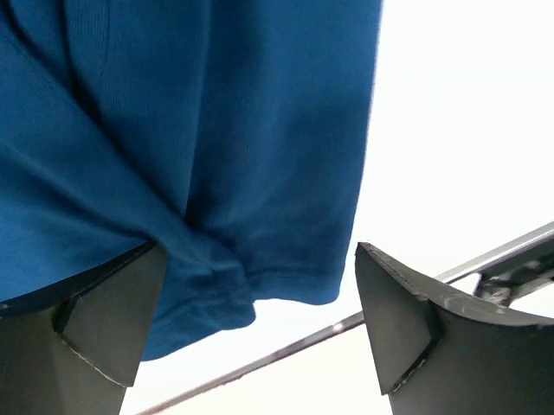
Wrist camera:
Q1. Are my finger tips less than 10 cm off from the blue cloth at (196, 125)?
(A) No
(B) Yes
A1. (B) Yes

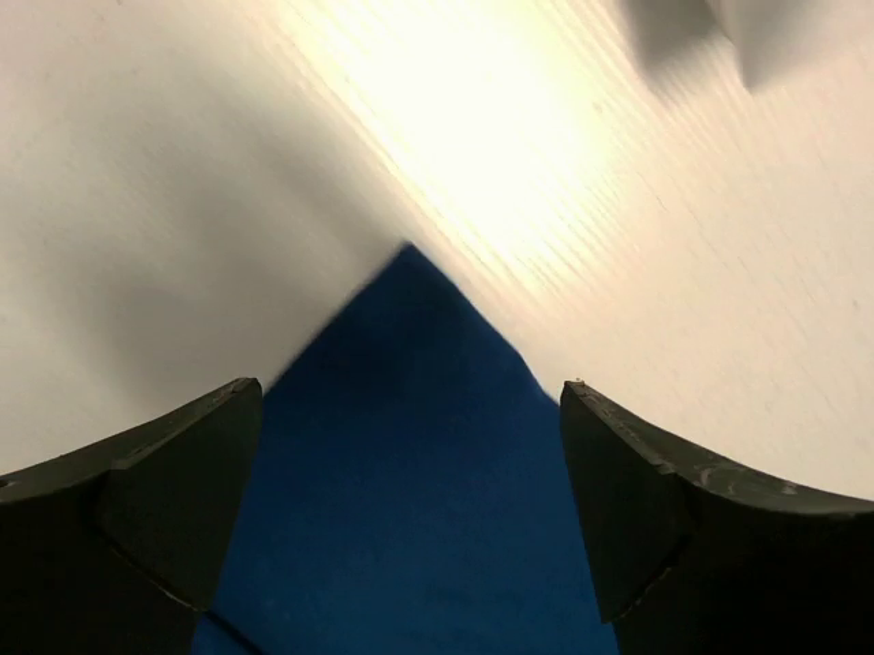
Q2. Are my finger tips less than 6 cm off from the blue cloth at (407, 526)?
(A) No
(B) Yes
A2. (A) No

